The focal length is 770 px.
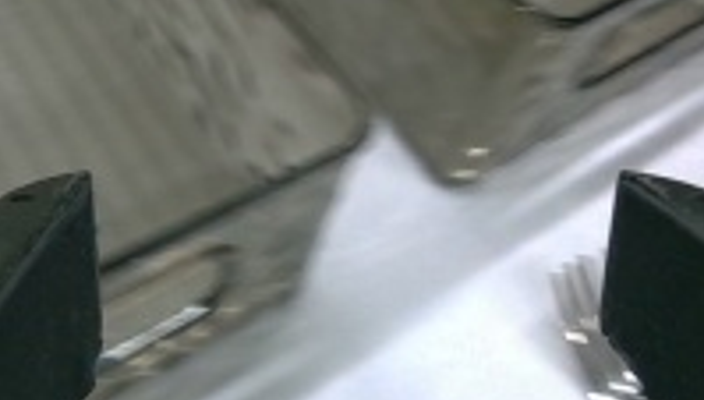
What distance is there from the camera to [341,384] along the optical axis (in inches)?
8.07

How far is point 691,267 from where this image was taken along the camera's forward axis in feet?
0.29

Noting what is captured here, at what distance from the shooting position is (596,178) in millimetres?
257

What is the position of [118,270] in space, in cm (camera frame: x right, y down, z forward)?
(-4.0, 1.2, 12.9)

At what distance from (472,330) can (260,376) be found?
0.202 feet

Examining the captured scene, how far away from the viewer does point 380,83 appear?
0.24 metres

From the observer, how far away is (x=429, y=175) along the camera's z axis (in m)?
0.24

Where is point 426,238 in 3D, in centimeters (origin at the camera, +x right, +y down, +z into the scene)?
(2.2, 1.1, 23.3)

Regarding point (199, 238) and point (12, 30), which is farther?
point (12, 30)

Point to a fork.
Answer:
[603, 348]

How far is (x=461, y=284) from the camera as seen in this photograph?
8.96 inches

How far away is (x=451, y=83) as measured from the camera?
214 mm

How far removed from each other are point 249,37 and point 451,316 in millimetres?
97

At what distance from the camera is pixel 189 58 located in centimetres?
21.8

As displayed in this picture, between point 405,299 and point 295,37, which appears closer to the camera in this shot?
point 295,37

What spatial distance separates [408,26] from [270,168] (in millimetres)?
57

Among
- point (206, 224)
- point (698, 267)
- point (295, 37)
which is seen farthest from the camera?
point (295, 37)

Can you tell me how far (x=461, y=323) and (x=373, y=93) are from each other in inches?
3.07
